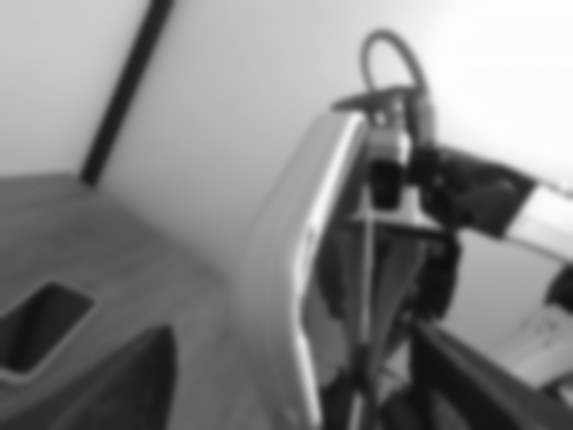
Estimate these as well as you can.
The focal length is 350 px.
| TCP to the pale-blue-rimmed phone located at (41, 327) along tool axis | 24.3 centimetres |
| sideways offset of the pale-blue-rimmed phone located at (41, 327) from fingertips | left: 29.3 centimetres |
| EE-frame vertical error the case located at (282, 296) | up: 3.6 centimetres |
